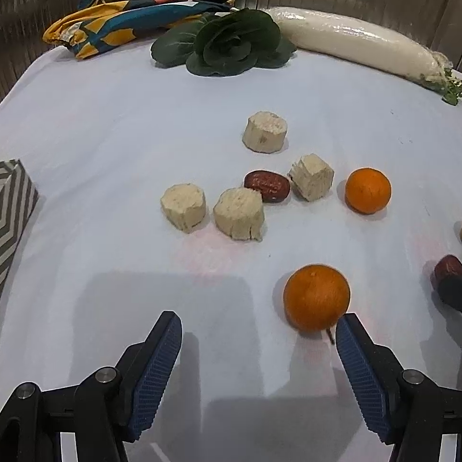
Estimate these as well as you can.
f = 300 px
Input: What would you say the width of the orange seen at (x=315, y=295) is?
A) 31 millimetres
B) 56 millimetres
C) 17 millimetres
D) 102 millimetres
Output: A) 31 millimetres
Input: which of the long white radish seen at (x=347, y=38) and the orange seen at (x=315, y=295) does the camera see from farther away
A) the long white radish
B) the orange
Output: A) the long white radish
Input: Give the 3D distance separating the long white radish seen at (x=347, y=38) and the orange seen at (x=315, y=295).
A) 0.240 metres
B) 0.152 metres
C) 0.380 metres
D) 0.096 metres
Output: C) 0.380 metres
